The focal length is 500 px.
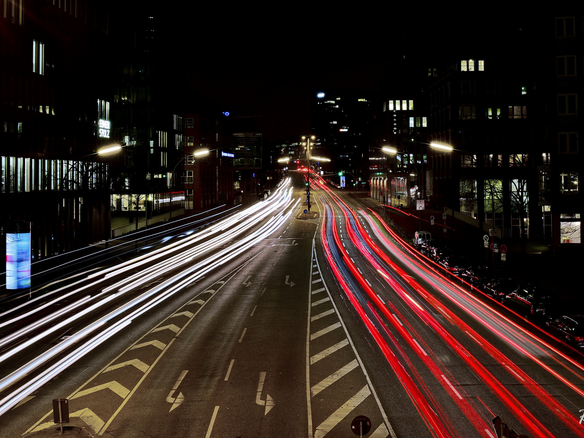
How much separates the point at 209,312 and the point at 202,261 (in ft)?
55.6

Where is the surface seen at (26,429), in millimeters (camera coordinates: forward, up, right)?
(12730, -5336, -6731)

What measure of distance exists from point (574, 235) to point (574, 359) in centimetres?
3663

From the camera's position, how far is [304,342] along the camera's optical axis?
20.5m

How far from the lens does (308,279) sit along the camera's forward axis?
34.5 m

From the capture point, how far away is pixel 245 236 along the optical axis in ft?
193

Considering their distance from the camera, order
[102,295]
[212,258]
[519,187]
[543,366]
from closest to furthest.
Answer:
[543,366], [102,295], [212,258], [519,187]

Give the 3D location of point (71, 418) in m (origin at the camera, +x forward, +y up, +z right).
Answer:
(13.41, -5.32, -5.89)

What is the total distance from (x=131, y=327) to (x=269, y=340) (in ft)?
21.4

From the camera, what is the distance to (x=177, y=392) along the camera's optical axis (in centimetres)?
1523

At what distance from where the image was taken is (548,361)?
717 inches

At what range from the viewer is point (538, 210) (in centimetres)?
6006

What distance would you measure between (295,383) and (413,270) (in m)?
23.4

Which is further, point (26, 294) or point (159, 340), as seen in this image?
point (26, 294)

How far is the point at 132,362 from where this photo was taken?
17.9 meters

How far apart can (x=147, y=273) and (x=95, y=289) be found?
560 centimetres

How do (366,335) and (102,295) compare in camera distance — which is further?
(102,295)

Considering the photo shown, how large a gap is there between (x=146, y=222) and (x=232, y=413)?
4862 centimetres

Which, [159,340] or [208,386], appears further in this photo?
[159,340]

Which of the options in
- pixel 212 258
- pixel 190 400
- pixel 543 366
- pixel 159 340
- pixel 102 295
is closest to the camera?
pixel 190 400

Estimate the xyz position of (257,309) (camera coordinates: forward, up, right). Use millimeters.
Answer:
(26300, -4744, -1821)

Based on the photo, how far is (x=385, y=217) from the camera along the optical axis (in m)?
71.4

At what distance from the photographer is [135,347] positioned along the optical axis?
19.7 meters
